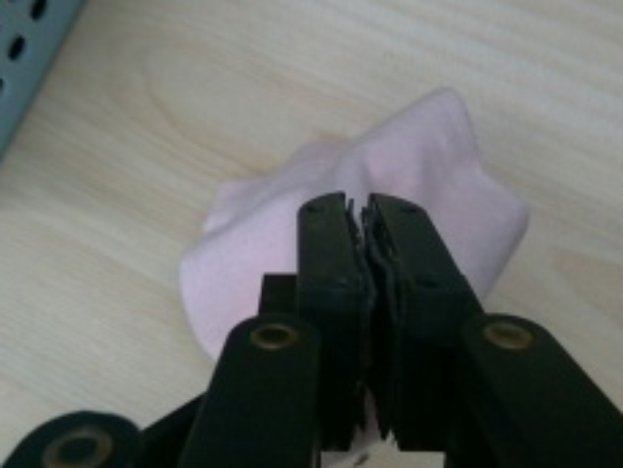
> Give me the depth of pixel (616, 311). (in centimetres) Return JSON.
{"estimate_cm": 19.1}
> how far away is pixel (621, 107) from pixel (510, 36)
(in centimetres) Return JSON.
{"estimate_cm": 4.3}
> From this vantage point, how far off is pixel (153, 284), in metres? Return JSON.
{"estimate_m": 0.201}
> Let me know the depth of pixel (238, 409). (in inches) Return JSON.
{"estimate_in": 2.4}
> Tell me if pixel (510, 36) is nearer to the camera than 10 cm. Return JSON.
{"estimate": false}
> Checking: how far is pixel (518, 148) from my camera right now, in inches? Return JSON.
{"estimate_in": 7.7}
